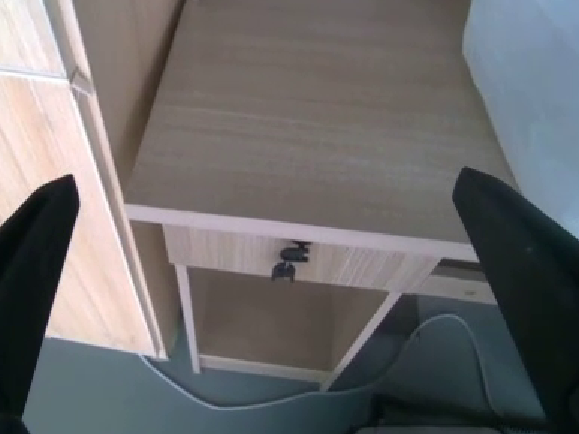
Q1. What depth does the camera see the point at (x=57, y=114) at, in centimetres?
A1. 39.7 centimetres

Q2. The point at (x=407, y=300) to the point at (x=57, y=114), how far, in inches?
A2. 38.2 inches

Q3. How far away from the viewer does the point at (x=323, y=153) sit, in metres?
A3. 0.497 metres

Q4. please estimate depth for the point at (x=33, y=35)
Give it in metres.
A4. 0.332 metres

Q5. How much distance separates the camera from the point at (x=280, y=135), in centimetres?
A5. 50.3 centimetres

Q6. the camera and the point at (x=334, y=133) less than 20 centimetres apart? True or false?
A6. false

